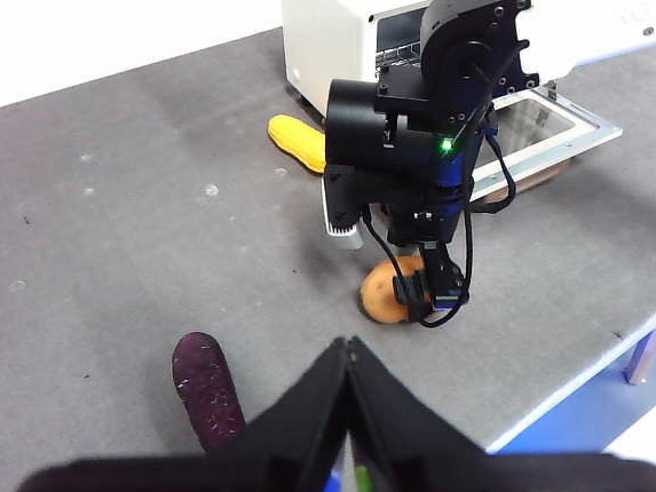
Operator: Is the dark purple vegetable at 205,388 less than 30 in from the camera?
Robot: Yes
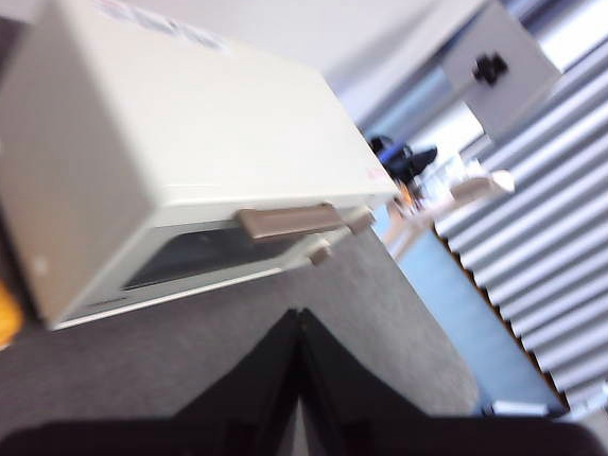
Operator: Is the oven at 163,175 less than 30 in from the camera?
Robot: Yes
